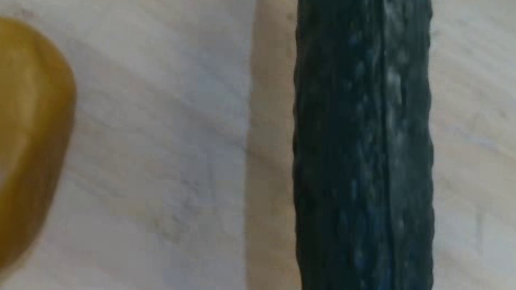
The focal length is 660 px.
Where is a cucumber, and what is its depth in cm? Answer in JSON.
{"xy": [363, 152], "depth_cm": 14.3}
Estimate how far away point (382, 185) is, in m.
0.142
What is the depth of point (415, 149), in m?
0.146
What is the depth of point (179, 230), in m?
0.237
